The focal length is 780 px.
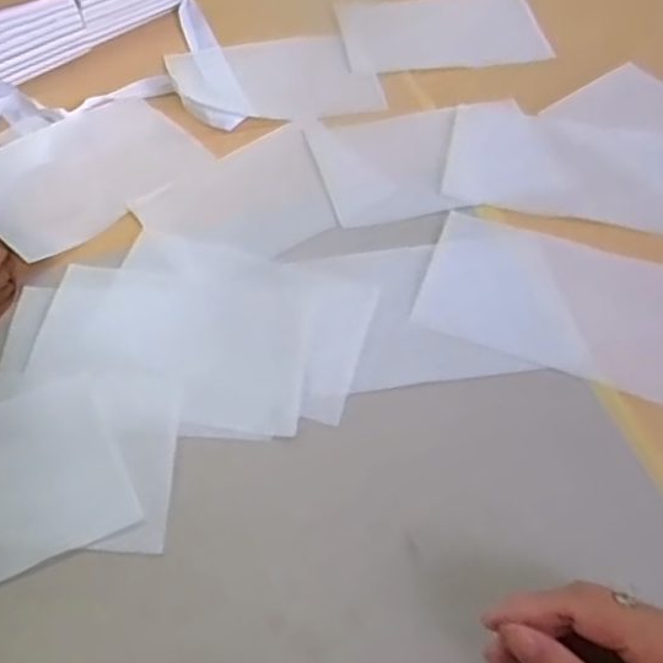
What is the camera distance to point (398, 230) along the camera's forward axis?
0.571 metres

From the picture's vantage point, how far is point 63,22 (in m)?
0.638

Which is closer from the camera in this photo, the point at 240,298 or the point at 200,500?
the point at 200,500

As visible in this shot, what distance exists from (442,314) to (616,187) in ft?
0.641

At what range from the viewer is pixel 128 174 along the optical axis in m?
0.600

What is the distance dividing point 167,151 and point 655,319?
37.4 centimetres

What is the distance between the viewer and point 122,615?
15.85 inches

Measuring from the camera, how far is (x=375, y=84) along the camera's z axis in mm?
661

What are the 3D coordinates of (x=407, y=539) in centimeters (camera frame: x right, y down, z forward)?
(3.8, 11.5, 44.8)

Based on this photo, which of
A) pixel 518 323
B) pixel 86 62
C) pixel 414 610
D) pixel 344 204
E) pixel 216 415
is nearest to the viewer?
pixel 414 610

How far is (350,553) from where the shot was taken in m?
0.441

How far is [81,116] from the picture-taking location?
2.014 ft

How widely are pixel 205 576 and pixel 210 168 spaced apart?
0.325 m

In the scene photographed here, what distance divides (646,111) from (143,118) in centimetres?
39.6

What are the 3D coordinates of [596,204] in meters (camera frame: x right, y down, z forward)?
(0.198, -0.099, 0.627)

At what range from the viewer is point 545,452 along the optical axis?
0.472m

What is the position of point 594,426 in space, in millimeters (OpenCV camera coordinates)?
(150, 54, 486)

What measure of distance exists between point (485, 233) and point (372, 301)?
0.100m

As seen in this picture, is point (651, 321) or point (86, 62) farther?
point (86, 62)

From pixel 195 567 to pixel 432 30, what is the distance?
1.712 feet

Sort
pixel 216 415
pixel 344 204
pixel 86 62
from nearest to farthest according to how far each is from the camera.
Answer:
pixel 216 415
pixel 344 204
pixel 86 62

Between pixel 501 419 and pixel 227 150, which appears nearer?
pixel 501 419

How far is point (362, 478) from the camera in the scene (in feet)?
1.535
